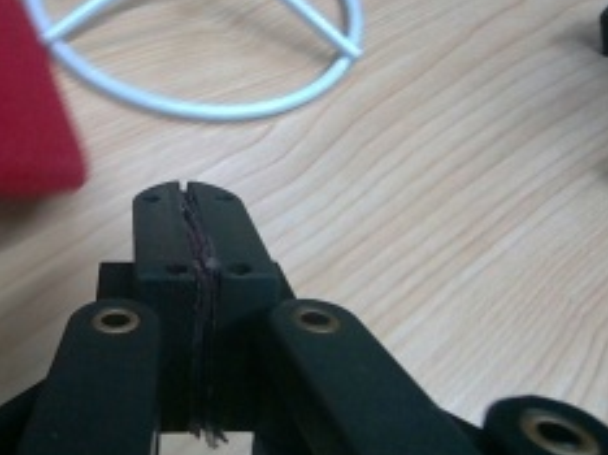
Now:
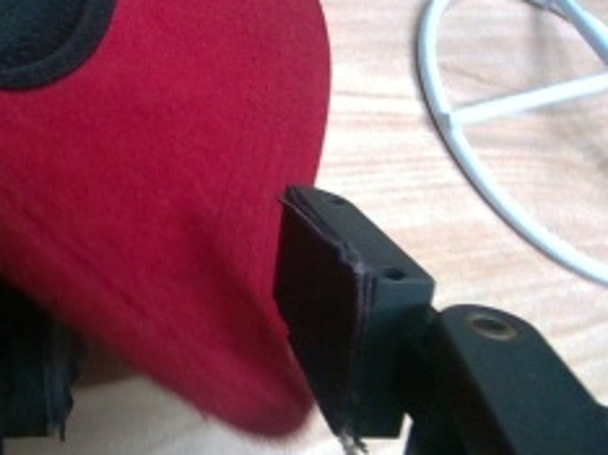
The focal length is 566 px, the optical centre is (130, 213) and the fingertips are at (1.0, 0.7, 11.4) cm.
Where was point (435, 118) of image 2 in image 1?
[43, 43]
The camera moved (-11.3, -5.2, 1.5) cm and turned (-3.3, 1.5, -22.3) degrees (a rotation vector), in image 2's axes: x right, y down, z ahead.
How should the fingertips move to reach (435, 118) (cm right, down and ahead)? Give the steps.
Match in image 1: (43, 43)
Lens distortion: small
Corrected for the turn = (43, 43) rotated by (3.3, -1.5, 22.3) degrees = (105, -17)
Parallax in x = 105 - 435 = -330 px
Pixels from centre = 105 - 130 = -25 px
Depth = (focal length * move right - pixels from centre * move ahead) / parallax = (566 * (-11.3) - (-25) * 1.5) / (-330) = (-6395.8 - (-37.5)) / (-330) = -6358.3 / (-330) = 19.3 cm
Right of the camera = (x - centre x) * depth / focal length = (435 - 130) * 19.3 / 566 = 10.4 cm
Down from the camera = (y - centre y) * depth / focal length = (118 - 213) * 19.3 / 566 = -3.2 cm
Offset = (right, down, depth) - fingertips = (10.4, -3.2, 19.3) - (1.0, 0.7, 11.4) = (9.4, -3.9, 7.9) cm
Is that point where the fingertips would close? no
